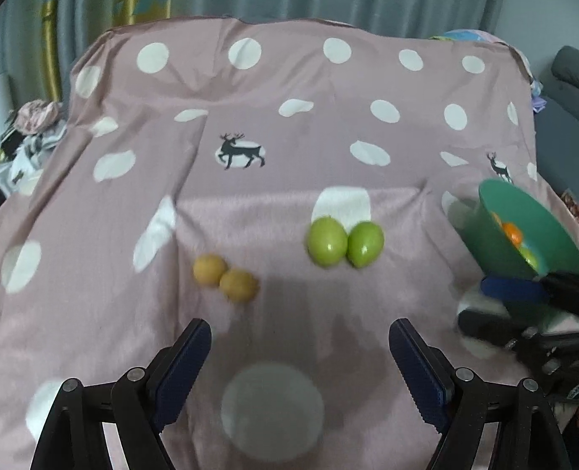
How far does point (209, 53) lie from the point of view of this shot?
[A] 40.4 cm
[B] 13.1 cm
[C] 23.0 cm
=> A
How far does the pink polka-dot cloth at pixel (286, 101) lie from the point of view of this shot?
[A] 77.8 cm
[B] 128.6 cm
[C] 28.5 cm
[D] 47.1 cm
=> D
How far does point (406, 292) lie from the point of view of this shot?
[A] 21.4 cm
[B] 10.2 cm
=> A
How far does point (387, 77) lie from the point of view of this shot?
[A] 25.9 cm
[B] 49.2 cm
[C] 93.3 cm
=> B
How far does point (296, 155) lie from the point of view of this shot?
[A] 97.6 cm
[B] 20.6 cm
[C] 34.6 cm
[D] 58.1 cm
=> C
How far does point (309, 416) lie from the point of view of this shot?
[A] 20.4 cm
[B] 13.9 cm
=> B
